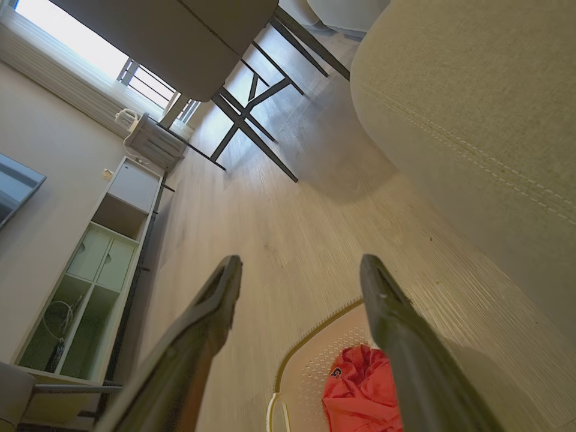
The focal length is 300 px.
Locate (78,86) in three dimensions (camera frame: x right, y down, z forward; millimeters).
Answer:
(-2092, -1299, 2943)

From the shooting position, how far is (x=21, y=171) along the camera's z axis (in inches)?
86.92

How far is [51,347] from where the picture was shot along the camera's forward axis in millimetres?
1579

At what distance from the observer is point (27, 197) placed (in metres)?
2.10

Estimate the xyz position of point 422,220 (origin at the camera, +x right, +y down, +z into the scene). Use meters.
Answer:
(0.283, 0.009, 0.612)

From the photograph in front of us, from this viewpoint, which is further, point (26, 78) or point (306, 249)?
point (26, 78)

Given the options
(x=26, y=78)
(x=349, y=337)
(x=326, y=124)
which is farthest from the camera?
(x=26, y=78)

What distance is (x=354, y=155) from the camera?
90.9 centimetres

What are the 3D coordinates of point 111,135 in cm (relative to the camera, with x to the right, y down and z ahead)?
(-188.0, -85.9, 317.6)

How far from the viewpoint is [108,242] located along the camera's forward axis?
6.148 ft

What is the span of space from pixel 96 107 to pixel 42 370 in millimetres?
2590

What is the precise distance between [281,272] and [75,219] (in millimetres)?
2069

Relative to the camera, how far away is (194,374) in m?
0.07

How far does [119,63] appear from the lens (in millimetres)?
3083

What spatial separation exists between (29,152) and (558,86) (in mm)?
3232

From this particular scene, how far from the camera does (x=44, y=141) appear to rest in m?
2.58

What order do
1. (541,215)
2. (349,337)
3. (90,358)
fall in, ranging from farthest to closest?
1. (90,358)
2. (349,337)
3. (541,215)

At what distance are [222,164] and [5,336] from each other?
4.985ft

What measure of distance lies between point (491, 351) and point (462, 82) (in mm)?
388

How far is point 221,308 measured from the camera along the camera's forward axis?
0.285 ft

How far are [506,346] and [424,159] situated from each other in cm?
31.6

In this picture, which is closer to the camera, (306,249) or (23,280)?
(306,249)

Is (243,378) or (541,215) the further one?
(243,378)
